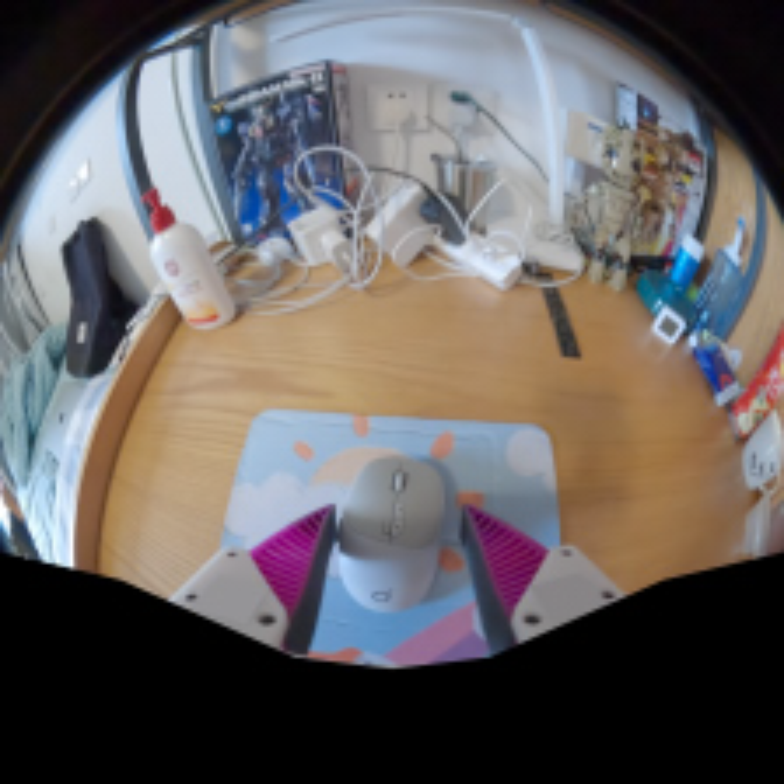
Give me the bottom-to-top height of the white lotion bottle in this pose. 16 centimetres
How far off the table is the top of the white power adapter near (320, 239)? 6 centimetres
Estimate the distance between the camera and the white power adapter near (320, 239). 36 centimetres
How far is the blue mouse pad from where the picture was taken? 24 centimetres
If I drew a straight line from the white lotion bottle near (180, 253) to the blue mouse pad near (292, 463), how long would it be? 25 centimetres
